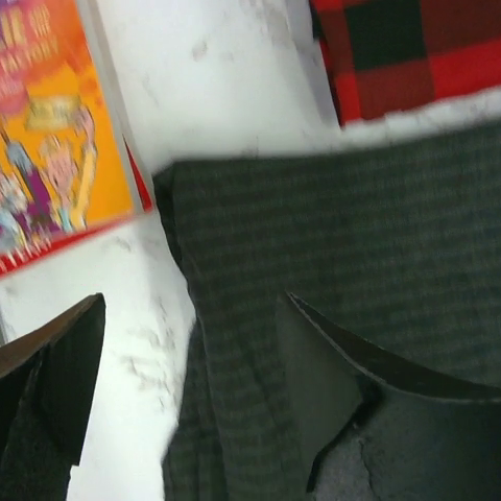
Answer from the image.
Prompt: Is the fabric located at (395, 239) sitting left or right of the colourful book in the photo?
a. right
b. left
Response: a

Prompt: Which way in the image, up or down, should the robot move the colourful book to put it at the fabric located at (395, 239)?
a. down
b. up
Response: a

